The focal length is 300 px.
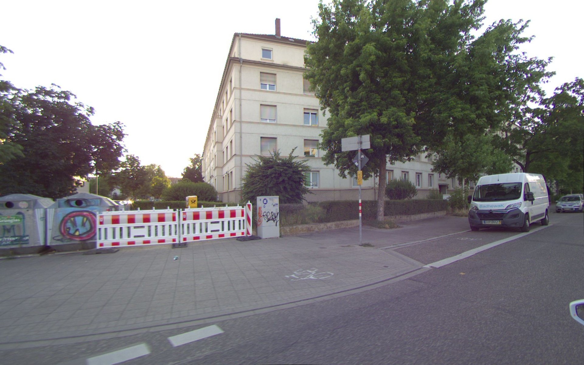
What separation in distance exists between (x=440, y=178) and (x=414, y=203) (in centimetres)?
2321

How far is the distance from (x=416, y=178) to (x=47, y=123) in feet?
110

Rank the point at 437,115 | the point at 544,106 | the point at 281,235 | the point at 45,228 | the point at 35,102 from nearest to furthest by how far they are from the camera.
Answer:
the point at 45,228
the point at 281,235
the point at 437,115
the point at 35,102
the point at 544,106

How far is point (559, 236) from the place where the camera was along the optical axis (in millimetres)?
9909

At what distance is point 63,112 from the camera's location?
52.6 ft

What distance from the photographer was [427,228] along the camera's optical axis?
13.1 meters

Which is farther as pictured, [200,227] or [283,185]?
[283,185]

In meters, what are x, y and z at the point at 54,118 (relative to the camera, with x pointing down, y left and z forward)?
(-3.37, 12.77, 15.93)

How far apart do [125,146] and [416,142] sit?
18544 mm

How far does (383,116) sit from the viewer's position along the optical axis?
441 inches

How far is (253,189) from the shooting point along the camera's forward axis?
16428 mm

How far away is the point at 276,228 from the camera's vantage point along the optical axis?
10787mm

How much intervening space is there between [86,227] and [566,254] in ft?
40.7

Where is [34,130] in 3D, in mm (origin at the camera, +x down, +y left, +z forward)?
(-2684, 13354, 15406)

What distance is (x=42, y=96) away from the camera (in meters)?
16.7

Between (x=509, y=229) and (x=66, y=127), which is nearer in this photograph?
(x=509, y=229)

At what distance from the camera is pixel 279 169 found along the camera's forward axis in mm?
16205

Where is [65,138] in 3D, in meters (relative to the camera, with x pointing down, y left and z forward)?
(-2.45, 12.63, 16.54)

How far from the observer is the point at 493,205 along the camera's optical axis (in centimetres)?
1228

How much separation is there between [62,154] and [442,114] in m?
18.9

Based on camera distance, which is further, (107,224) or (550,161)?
(550,161)

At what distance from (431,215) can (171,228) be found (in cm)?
1548

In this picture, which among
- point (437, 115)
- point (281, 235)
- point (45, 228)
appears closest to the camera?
point (45, 228)
